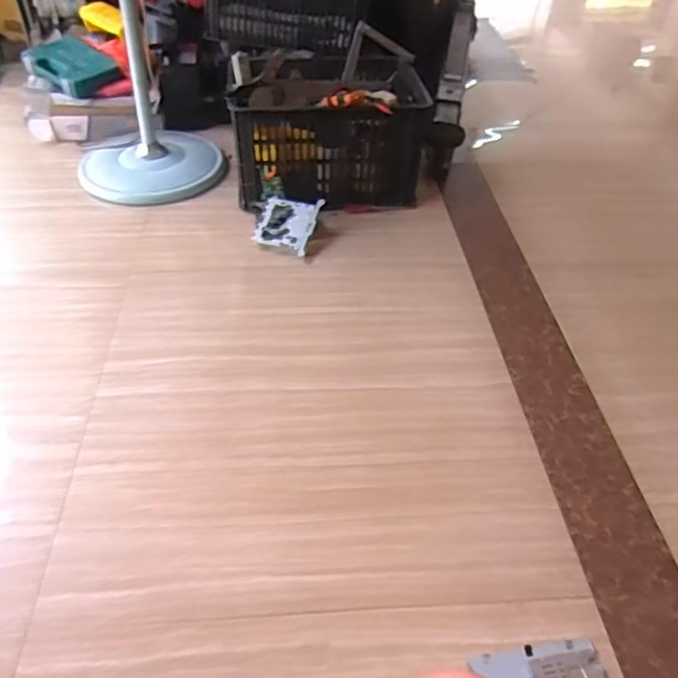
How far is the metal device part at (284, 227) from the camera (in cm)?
149.5
